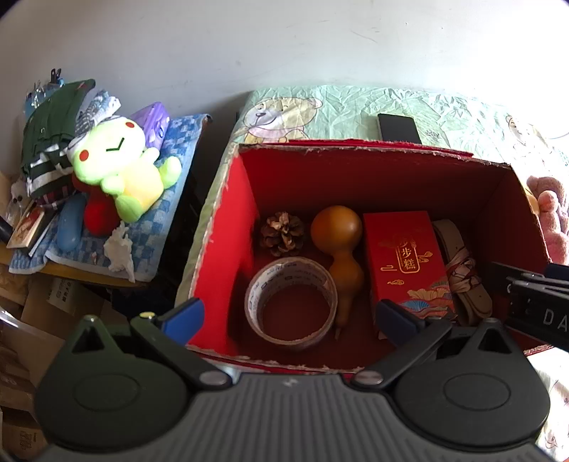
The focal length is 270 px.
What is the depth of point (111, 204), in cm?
35.9
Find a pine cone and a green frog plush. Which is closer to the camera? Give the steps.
Pine cone: at (283, 231), depth ≈ 28.1 cm
Green frog plush: at (109, 156), depth ≈ 31.6 cm
Depths: 28.1 < 31.6
Closer to the camera: pine cone
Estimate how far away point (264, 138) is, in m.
0.45
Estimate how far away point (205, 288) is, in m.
0.18
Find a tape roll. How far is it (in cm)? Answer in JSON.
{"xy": [283, 273], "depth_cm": 26.6}
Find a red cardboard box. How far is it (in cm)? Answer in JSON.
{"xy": [267, 178], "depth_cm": 27.6}
